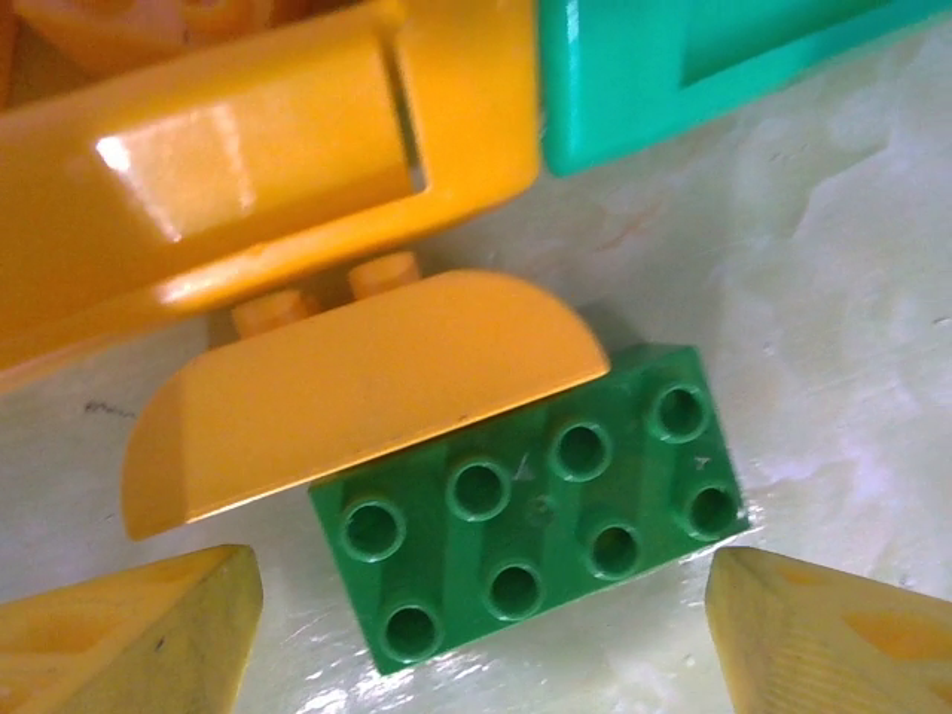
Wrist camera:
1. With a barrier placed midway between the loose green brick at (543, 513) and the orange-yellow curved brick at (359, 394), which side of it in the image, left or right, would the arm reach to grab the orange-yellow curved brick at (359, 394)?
left
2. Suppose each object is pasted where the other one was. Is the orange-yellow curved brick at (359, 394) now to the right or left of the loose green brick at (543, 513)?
right
